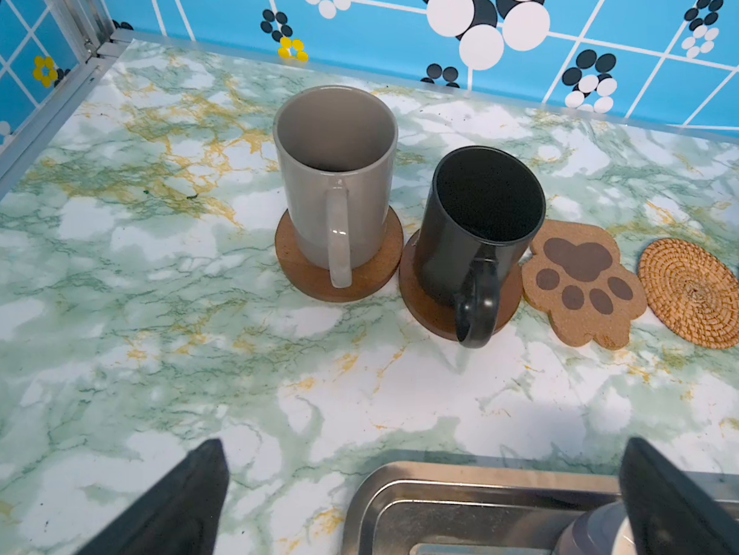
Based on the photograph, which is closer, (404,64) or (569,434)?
(569,434)

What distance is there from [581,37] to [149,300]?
1.697 feet

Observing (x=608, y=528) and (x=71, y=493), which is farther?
(x=71, y=493)

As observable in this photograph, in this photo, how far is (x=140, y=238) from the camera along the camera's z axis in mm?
367

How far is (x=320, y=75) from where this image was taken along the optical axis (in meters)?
0.48

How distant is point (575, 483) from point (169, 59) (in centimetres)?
55.7

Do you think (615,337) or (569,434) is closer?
(569,434)

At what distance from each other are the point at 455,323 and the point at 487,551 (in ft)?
0.44

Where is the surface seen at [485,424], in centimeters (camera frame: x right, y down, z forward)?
(8.8, 10.0, 30.4)

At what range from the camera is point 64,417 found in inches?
11.99

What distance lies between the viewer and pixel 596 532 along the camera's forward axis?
21.9 cm

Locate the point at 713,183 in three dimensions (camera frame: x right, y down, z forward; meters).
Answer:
(0.409, -0.102, 0.424)

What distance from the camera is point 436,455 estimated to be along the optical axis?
295 millimetres

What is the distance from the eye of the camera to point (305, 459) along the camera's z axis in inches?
11.56

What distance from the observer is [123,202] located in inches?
15.09

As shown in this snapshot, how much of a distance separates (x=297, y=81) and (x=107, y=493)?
391mm

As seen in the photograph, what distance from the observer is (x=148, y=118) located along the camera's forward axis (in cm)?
43.1
